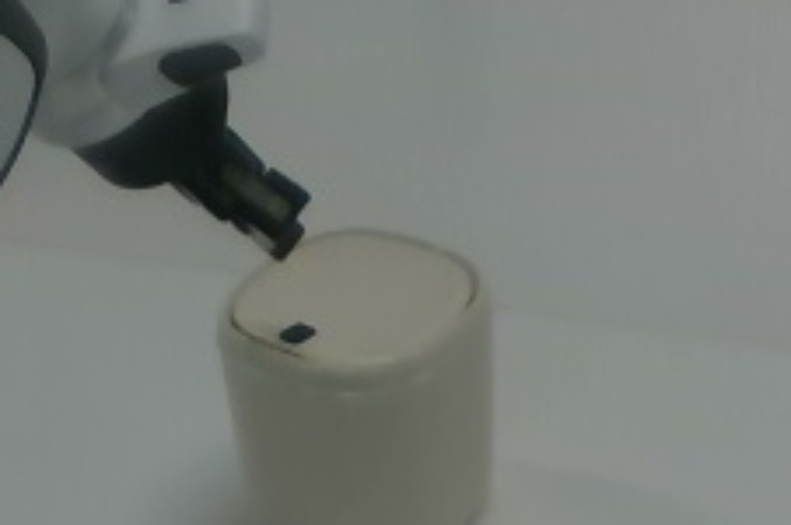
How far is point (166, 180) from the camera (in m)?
0.937
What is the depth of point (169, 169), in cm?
93.1
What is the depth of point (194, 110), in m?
0.918
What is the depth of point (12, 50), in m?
0.798
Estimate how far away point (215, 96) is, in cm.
92.8
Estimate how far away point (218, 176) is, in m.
0.945
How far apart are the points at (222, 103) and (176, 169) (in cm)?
3.5
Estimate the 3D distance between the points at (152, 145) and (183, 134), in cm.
1.5
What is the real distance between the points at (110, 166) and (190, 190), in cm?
5.4
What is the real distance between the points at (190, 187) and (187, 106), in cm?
6.1
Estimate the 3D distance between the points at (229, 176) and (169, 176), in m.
0.031
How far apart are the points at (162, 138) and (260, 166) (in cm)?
9.3
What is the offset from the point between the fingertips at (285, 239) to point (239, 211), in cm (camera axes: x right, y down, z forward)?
-2.5, -1.0, -5.7
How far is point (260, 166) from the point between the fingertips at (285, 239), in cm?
7.3
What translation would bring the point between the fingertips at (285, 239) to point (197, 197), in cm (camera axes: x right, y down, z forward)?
-4.6, -1.4, -8.6
